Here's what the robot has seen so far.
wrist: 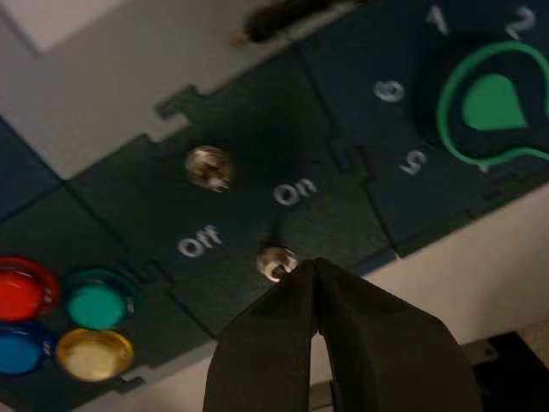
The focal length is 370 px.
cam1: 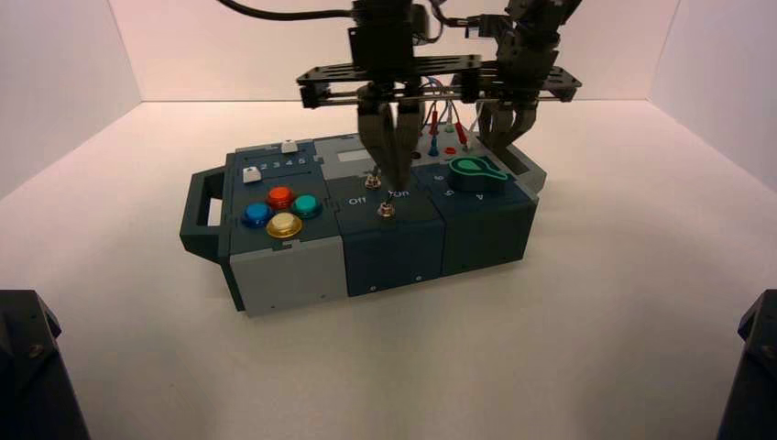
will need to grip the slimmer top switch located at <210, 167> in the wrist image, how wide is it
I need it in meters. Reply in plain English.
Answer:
Roughly 0.018 m.
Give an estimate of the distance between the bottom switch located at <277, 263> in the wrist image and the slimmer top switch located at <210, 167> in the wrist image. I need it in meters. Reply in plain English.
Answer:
About 0.052 m, straight-line.
